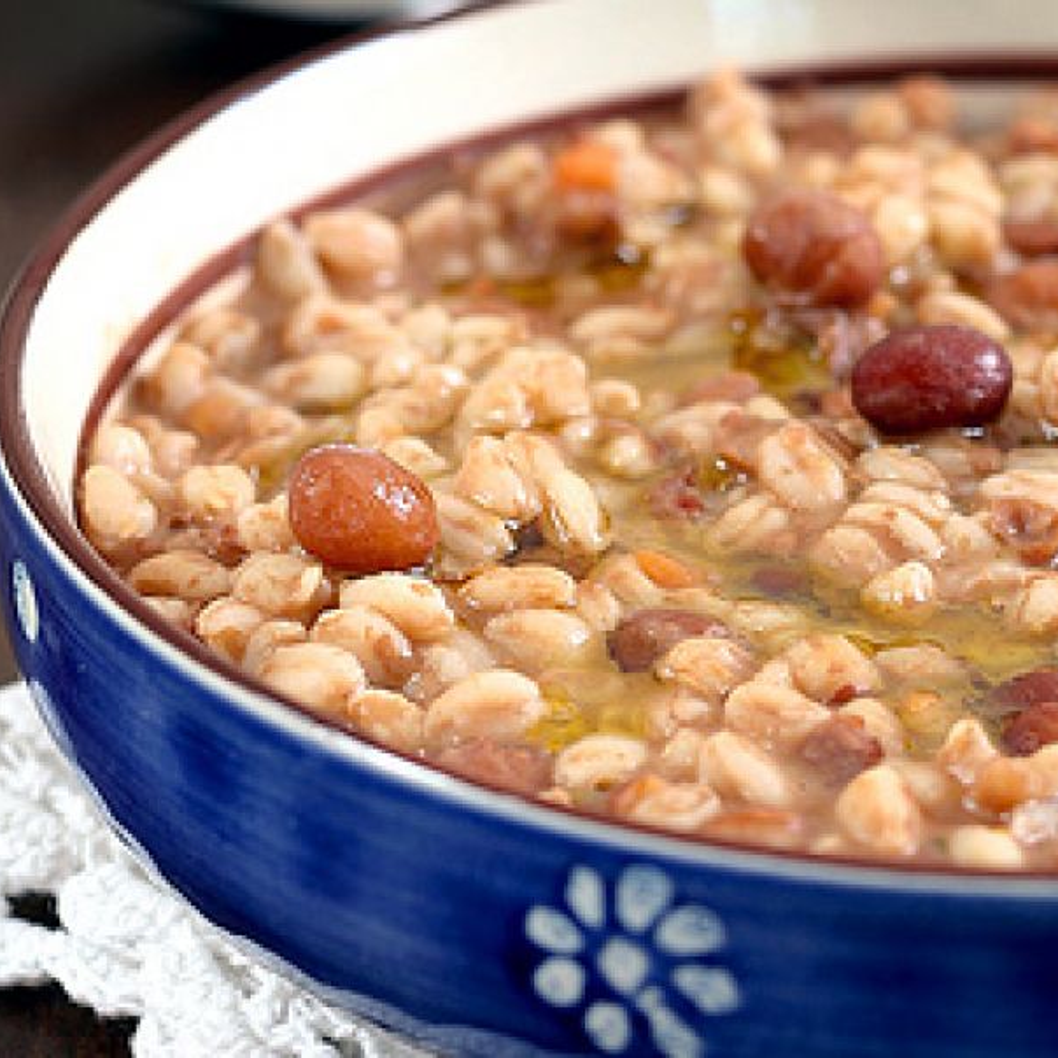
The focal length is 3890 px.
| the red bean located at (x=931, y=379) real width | 9 mm. |
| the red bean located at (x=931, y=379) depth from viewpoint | 338 mm. |
